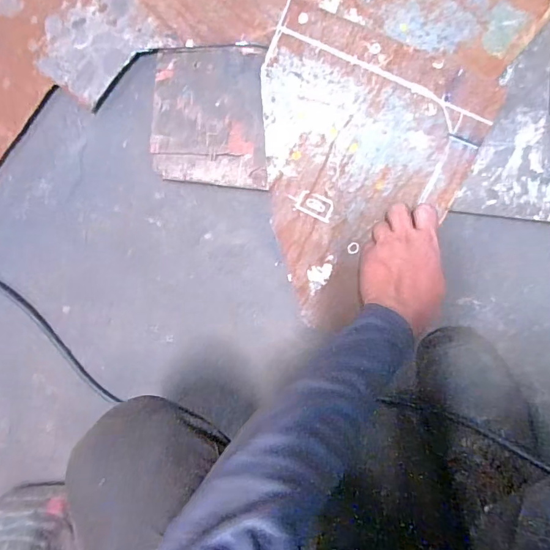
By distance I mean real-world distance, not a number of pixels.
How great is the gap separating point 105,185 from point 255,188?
20.4 cm

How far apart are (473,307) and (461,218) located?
0.369 feet

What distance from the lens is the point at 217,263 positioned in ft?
1.876

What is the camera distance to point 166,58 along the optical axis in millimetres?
530

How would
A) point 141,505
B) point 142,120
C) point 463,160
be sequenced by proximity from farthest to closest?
1. point 142,120
2. point 463,160
3. point 141,505

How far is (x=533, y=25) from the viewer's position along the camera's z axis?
0.469m

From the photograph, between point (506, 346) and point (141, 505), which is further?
point (506, 346)

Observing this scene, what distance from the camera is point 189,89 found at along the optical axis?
53.0 cm

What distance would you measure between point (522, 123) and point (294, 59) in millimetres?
275

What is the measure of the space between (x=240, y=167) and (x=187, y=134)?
0.255 feet

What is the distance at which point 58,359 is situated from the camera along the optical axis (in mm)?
611

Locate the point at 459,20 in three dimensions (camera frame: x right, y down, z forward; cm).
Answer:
(20.9, -28.8, 47.8)

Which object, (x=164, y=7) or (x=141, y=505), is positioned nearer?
(x=141, y=505)

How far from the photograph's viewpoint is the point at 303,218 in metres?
0.528

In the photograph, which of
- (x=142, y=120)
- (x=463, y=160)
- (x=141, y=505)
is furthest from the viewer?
(x=142, y=120)

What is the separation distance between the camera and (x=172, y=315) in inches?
23.08

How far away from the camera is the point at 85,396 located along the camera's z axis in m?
0.608

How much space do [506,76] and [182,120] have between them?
1.263 feet

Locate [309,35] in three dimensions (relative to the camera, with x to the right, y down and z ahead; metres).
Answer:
(0.041, -0.278, 0.495)

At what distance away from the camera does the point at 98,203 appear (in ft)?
1.899

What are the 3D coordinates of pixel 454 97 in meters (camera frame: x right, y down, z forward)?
(0.206, -0.204, 0.486)

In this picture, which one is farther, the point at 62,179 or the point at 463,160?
the point at 62,179

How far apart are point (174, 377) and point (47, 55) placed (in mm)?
447
